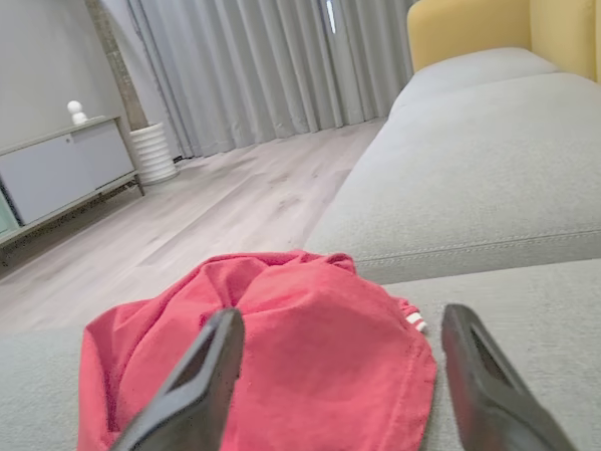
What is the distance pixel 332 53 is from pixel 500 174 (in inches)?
122.43

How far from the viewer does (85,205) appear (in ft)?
10.56

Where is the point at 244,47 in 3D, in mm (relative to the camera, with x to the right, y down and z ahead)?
(-388, -1244, 3705)

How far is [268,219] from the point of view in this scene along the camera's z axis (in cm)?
199.9

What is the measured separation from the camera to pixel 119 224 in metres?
2.59

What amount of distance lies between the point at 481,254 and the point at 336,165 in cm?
202.1

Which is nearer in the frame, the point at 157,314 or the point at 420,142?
the point at 157,314

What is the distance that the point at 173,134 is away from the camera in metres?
4.09

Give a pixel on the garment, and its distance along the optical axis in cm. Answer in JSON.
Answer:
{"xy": [315, 384], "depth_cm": 22.8}

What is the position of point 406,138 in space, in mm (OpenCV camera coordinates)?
(214, -173, 1004)

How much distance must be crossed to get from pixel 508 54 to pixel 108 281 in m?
1.81

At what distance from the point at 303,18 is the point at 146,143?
134.3cm

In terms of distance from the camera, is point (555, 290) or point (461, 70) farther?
point (461, 70)

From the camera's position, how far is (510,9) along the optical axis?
7.816ft

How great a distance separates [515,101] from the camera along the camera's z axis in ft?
3.45

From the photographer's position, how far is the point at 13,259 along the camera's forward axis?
97.38 inches

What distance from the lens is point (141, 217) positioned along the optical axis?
260.0 centimetres

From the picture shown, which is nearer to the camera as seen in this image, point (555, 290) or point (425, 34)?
point (555, 290)
